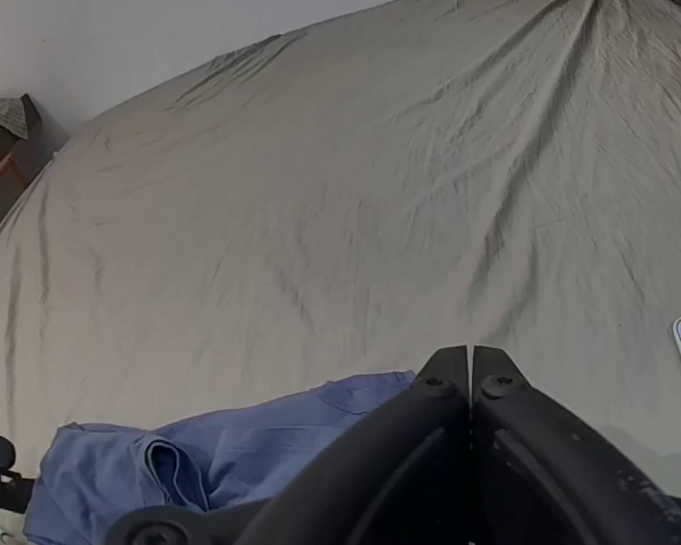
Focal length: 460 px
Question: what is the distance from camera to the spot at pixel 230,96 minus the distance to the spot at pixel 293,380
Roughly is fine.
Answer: The spot at pixel 230,96 sits deeper in the scene than the spot at pixel 293,380, by 68 cm.

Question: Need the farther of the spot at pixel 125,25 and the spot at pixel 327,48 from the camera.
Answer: Of the spot at pixel 125,25 and the spot at pixel 327,48, the camera is farther from the spot at pixel 125,25.

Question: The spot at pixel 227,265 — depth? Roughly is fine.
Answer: The z-distance from the camera to the spot at pixel 227,265 is 61 cm.

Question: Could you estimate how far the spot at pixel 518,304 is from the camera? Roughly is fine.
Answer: The spot at pixel 518,304 appears at a camera distance of 38 cm.

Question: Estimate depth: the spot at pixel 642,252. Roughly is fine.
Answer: Looking through the camera, the spot at pixel 642,252 is about 35 cm away.

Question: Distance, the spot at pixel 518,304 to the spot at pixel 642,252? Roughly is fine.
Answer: The vector from the spot at pixel 518,304 to the spot at pixel 642,252 has a length of 12 cm.

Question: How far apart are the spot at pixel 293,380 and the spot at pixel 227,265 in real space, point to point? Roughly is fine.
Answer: The estimated distance from the spot at pixel 227,265 to the spot at pixel 293,380 is 22 cm.

